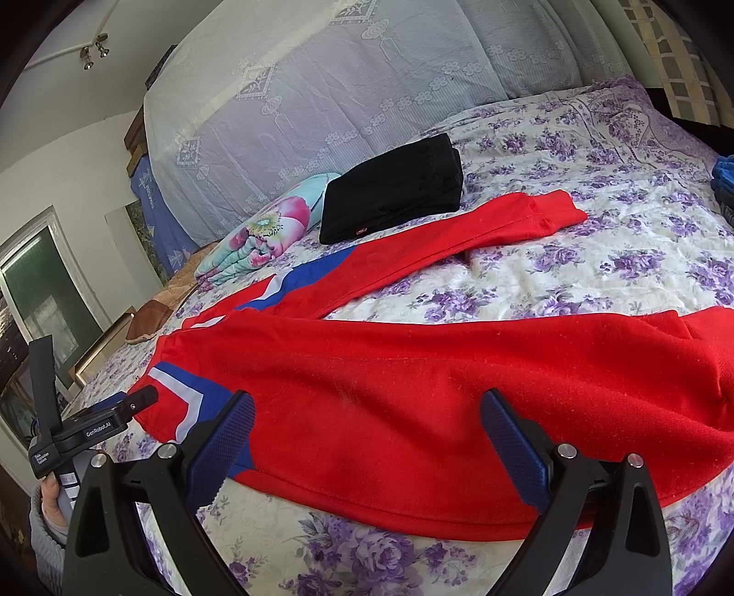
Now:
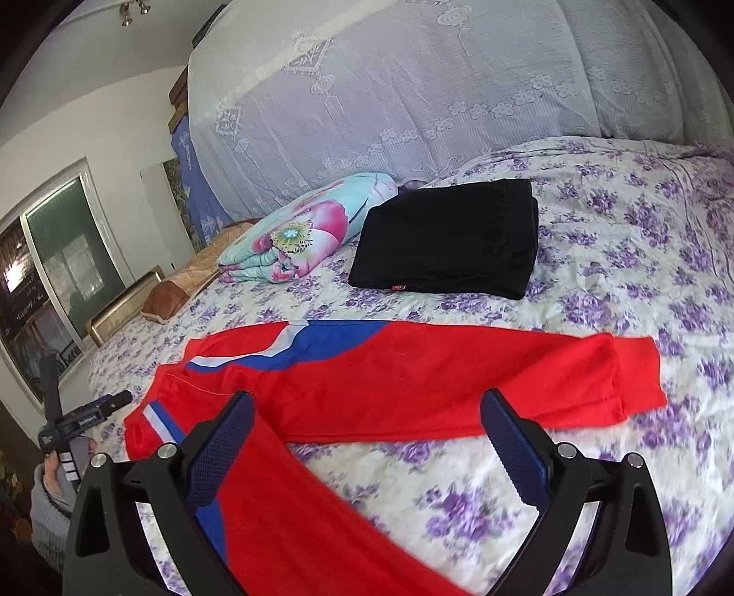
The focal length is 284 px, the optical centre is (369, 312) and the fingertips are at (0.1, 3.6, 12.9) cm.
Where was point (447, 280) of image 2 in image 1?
[396, 212]
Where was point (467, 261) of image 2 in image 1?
[409, 194]
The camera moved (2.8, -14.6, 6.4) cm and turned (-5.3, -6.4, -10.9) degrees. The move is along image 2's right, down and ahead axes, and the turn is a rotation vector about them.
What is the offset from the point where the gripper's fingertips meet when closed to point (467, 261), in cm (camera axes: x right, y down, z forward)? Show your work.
Same point in image 1: (409, 194)
Lens distortion: too large to triangulate
Depth ~ 33.4 cm
Right of the camera ~ 12.2 cm
Down from the camera ~ -6.4 cm
Offset = (right, down, depth) - fingertips = (12.2, -6.4, 33.4) - (0.1, 3.6, 12.9) = (12.1, -10.0, 20.5) cm
Would closing now pinch that exact spot? no
